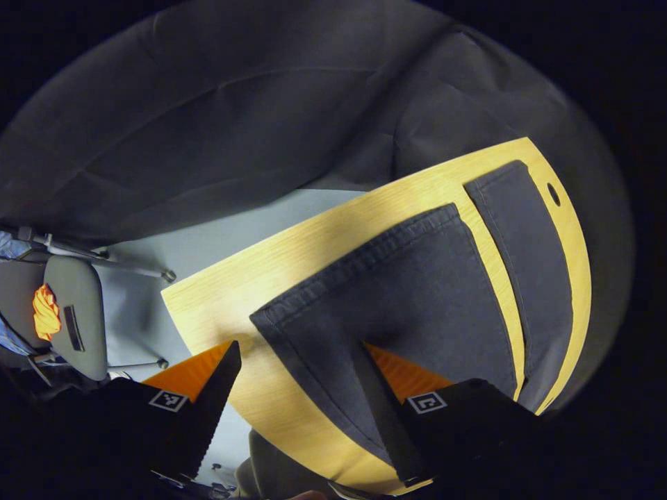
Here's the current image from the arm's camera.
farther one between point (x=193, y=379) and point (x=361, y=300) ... point (x=361, y=300)
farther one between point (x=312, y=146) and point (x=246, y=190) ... point (x=246, y=190)
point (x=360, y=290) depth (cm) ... 16.2
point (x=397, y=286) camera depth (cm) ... 16.7
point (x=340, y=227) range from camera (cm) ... 17.3
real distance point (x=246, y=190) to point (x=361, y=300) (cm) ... 73.9
